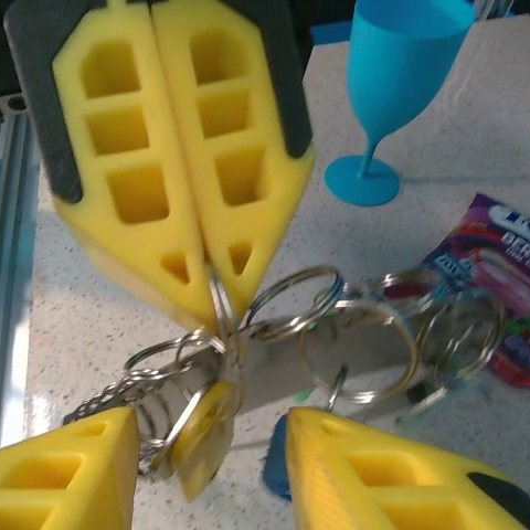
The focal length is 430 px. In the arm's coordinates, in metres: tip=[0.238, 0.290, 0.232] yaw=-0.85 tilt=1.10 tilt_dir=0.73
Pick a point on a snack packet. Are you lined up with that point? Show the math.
Snack packet: at (499, 251)
Going straight down, the gripper lands: below the image
Error right in the image ≈ 0.231 m
Error up in the image ≈ 0.192 m
Image right, in the arm's axes = (cos(yaw), sin(yaw)) = (cos(-0.85), sin(-0.85)) = (0.660, -0.751)
Image up, in the arm's axes = (-sin(yaw), cos(yaw)) = (0.751, 0.660)
Move = error right × image right + error up × image up = 0.231 × (0.660, -0.751) + 0.192 × (0.751, 0.660) = (0.297, -0.047) m
Target = tip + move = (0.238, 0.290) + (0.297, -0.047) = (0.535, 0.243) m
Length of the move = √(0.297² + (-0.047)²) = 0.301 m
Lined up (within 0.02 m)? 0.301 ≥ 0.02, so no
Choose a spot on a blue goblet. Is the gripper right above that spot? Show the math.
Blue goblet: at (406, 41)
Going straight down, the gripper lands: below the image
Error right in the image ≈ 0.135 m
Error up in the image ≈ 0.270 m
Image right, in the arm's axes = (cos(yaw), sin(yaw)) = (cos(-0.85), sin(-0.85)) = (0.660, -0.751)
Image up, in the arm's axes = (-sin(yaw), cos(yaw)) = (0.751, 0.660)
Move = error right × image right + error up × image up = 0.135 × (0.660, -0.751) + 0.270 × (0.751, 0.660) = (0.292, 0.077) m
Target = tip + move = (0.238, 0.290) + (0.292, 0.077) = (0.530, 0.367) m
Length of the move = √(0.292² + 0.077²) = 0.302 m
Lined up (within 0.02 m)? 0.302 ≥ 0.02, so no
